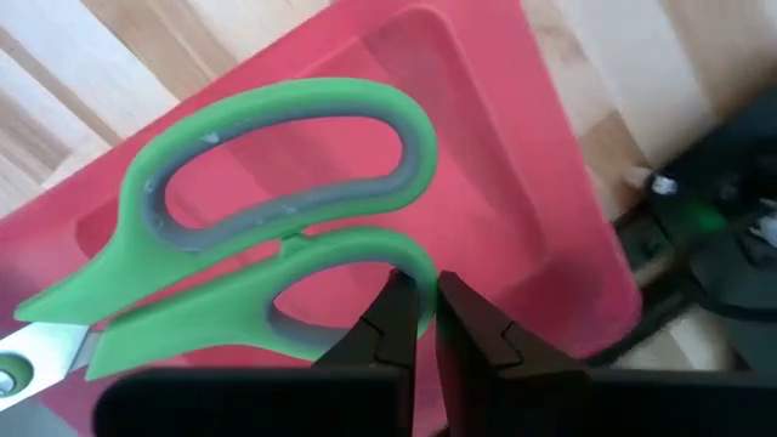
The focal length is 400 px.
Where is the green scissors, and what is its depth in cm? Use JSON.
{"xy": [158, 250], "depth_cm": 8.9}
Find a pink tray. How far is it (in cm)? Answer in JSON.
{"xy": [505, 220], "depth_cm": 23.7}
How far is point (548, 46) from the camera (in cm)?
21.2
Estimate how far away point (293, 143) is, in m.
0.212
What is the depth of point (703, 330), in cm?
25.8
